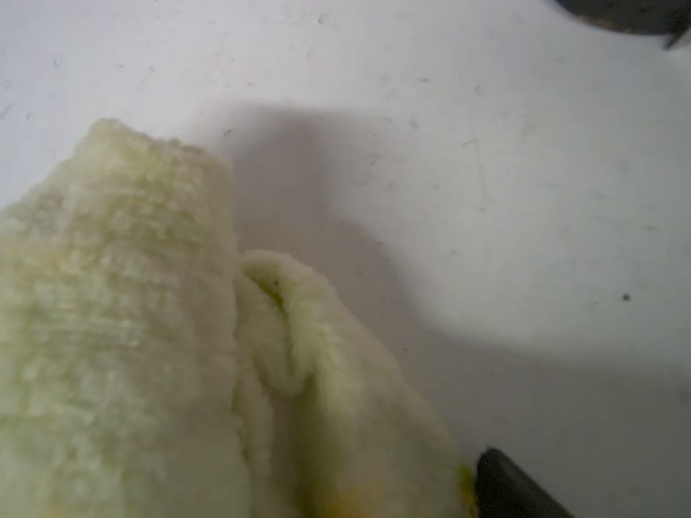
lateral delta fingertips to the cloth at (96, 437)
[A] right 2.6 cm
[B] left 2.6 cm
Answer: [B] left 2.6 cm
